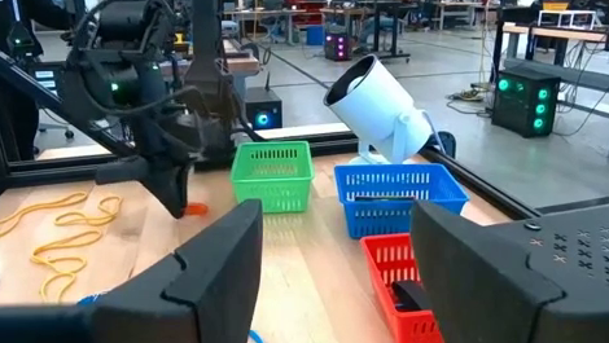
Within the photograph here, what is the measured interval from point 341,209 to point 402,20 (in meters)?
5.063

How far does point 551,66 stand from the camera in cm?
335.0

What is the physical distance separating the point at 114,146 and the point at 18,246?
22.8cm

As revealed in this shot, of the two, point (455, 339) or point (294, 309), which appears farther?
point (294, 309)

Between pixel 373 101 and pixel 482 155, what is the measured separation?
271.1 centimetres

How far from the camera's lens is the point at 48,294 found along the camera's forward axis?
1.446 feet

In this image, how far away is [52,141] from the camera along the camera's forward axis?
2995 mm

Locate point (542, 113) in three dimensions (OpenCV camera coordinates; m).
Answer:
(1.860, -0.459, 3.270)

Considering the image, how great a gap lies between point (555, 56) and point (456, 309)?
397.0cm

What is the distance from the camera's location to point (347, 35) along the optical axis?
4.944m

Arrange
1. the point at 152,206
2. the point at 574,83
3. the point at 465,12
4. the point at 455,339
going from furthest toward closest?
the point at 465,12
the point at 574,83
the point at 152,206
the point at 455,339

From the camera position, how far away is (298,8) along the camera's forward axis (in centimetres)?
488.1

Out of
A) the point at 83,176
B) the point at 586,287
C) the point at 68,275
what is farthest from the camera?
the point at 83,176

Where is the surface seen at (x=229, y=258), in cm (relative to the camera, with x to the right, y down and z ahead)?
(-1.3, 1.5, 7.4)

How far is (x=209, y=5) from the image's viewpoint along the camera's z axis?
2.106 feet

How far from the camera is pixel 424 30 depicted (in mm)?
5211

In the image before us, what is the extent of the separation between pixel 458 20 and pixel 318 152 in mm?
4997

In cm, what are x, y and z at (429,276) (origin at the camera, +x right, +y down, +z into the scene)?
(2.8, 2.4, 9.7)

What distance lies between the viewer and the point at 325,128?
898 mm

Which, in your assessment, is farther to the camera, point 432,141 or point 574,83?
point 574,83

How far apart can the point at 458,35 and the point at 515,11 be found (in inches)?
80.57

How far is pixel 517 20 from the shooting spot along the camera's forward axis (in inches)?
127.99

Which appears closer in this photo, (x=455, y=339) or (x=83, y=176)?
(x=455, y=339)
